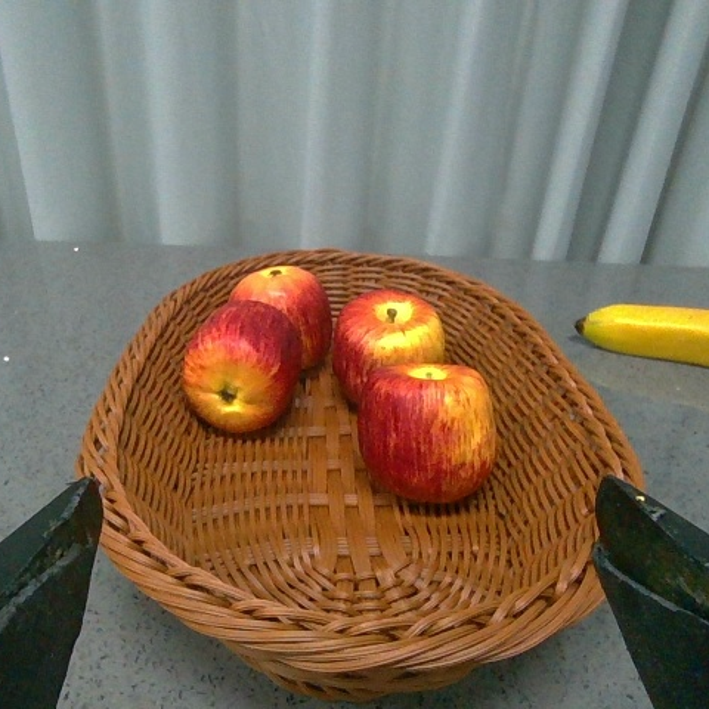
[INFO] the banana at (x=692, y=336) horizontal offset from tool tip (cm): 30 to the right
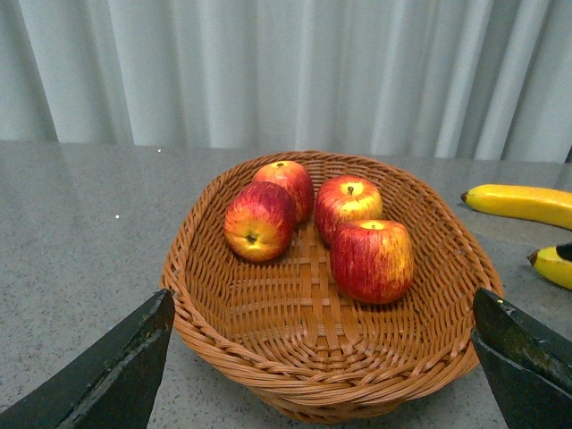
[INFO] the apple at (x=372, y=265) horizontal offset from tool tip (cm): 5 to the right
